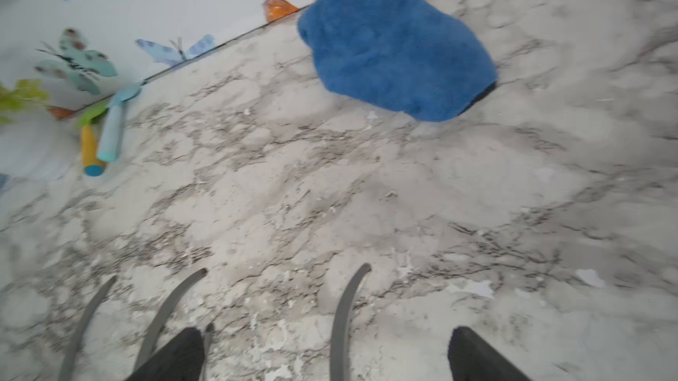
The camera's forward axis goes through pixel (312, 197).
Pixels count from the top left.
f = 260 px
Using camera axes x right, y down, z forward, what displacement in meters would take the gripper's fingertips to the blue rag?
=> (0.083, -0.189, 0.179)
